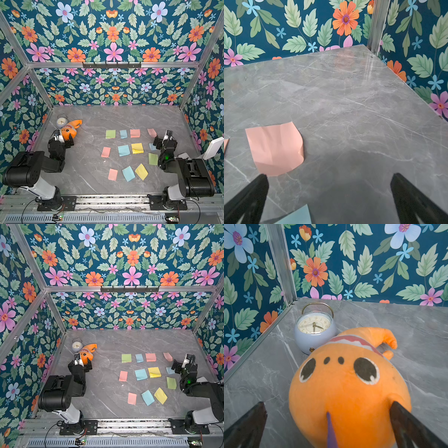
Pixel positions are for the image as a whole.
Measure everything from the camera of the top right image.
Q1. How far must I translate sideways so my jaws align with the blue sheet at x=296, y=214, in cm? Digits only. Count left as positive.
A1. 3.5

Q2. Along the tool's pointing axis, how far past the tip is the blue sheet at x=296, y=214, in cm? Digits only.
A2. 1.6

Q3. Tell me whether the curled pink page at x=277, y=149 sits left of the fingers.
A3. yes

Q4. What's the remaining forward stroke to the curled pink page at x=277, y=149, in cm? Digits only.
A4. 7.7

